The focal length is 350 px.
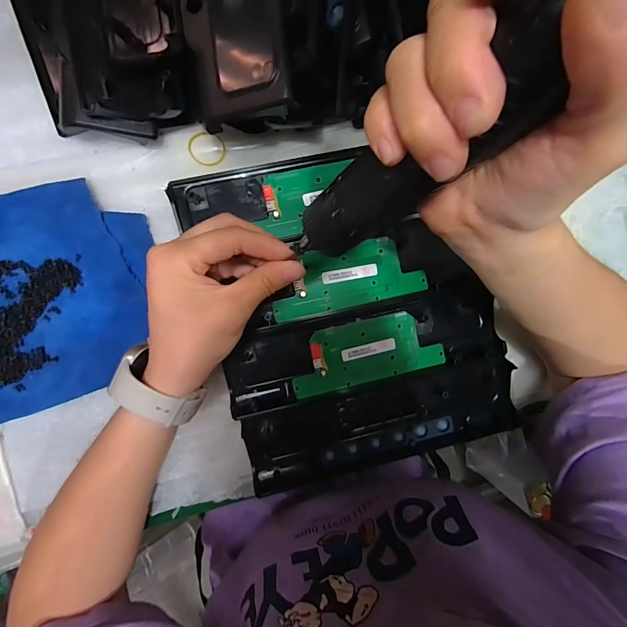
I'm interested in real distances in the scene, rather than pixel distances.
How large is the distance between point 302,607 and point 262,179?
31.7cm

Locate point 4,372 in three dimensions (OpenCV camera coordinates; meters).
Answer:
(-0.247, 0.047, 0.283)

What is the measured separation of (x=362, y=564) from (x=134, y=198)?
335 mm

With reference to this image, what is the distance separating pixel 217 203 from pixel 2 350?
0.208 m

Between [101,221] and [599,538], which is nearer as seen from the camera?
[599,538]

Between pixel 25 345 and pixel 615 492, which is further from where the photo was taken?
pixel 25 345

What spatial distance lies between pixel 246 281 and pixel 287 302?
0.084m

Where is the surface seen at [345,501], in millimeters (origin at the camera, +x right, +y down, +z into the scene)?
(28, 165, 311)

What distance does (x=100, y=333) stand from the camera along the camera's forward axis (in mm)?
291

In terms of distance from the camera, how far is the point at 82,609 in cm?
24.4

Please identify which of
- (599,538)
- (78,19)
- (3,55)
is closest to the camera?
(599,538)

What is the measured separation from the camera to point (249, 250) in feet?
0.707

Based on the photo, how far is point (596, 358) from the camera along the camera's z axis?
0.818ft

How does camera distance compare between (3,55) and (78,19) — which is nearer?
(78,19)

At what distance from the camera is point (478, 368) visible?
1.085 ft

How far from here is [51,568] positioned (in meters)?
0.233

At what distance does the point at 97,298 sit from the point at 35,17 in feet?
0.740

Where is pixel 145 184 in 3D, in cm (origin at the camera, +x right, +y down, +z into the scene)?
(-14.2, -10.9, 29.8)

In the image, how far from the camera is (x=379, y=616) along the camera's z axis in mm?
215

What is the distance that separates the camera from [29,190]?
0.901ft

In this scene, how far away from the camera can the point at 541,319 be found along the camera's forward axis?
0.748 feet

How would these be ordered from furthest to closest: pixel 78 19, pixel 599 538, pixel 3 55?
1. pixel 3 55
2. pixel 78 19
3. pixel 599 538

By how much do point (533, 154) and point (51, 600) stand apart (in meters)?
0.365
